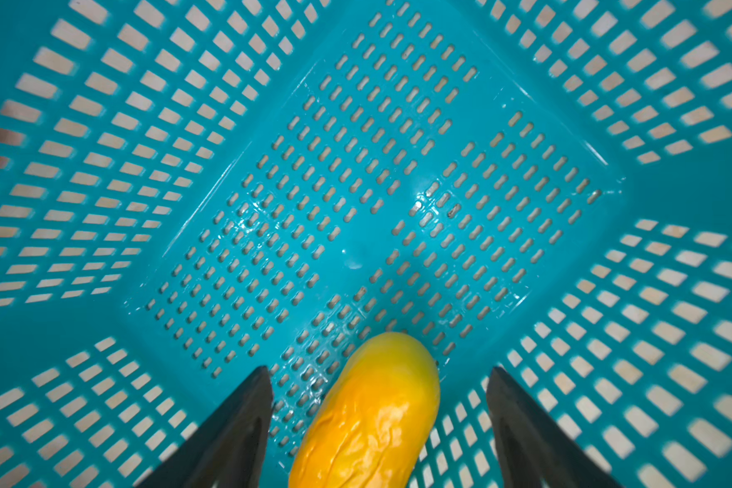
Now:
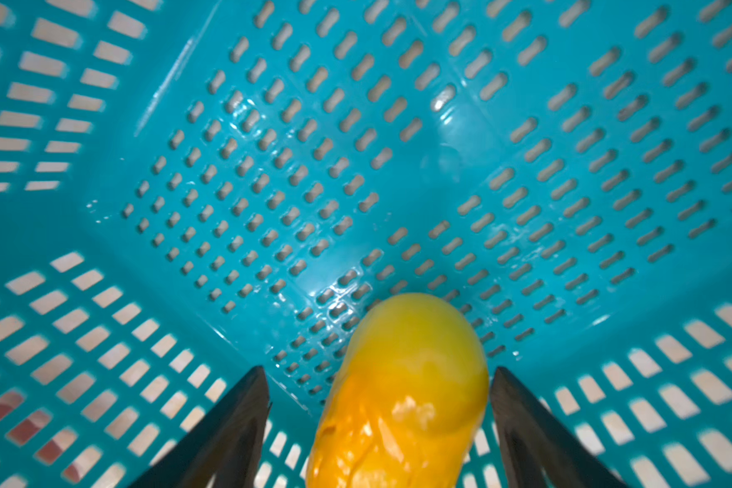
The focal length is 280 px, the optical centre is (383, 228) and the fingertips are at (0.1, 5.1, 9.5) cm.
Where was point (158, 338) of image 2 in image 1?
[161, 400]
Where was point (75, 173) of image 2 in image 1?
[123, 280]
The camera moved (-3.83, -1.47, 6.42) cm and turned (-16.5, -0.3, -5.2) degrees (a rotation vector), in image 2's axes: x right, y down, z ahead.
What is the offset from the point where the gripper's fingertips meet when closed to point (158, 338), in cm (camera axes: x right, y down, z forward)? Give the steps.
Match in image 1: (161, 400)
Lens distortion: small, but non-square pixels can throw off triangulation
Depth: about 13.3 cm
Right of the camera: about -10.7 cm
Down from the camera: about 4.9 cm
From the fingertips = (right, down, depth) - fingertips = (-10.7, 4.9, 13.3) - (0.1, 5.1, 9.5) = (-10.8, -0.2, 3.8) cm
Between the fingers? no
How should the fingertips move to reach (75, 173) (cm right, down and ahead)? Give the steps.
Match in image 1: (123, 280)
Lens distortion: small
With the camera's turn undone = (123, 280) rotated by (16.5, 0.3, 5.2) degrees = (126, 175)
Disparity in x = 126 - 75 = 51 px
Pixels from centre = 126 - 383 = -257 px
Depth = (focal length * move right - pixels from centre * move ahead) / disparity = (280 * (-3.83) - (-257) * 6.42) / 51 = (-1072.4 - (-1649.94)) / 51 = 577.54 / 51 = 11.3 cm
Right of the camera: about -12.5 cm
Down from the camera: about -2.1 cm
From the fingertips = (right, down, depth) - fingertips = (-12.5, -2.1, 11.3) - (0.1, 5.1, 9.5) = (-12.6, -7.2, 1.8) cm
Between the fingers? no
